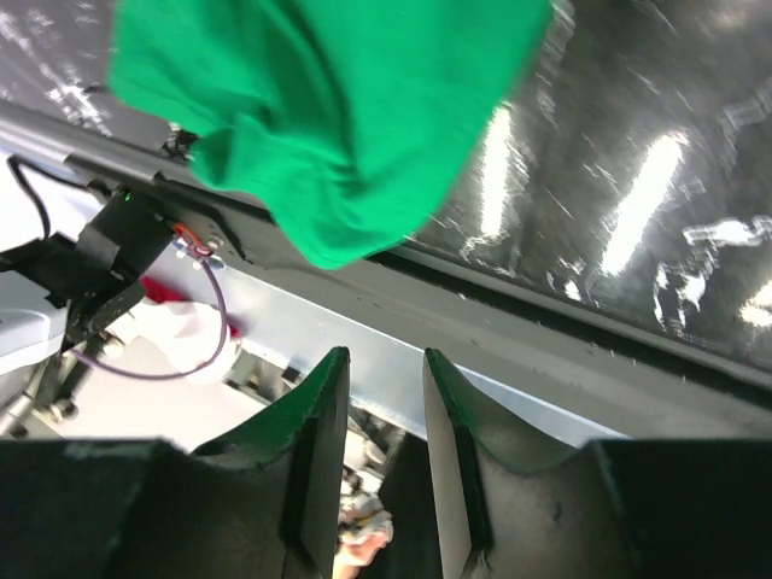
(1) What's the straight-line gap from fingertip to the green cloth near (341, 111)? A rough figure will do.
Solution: 11 cm.
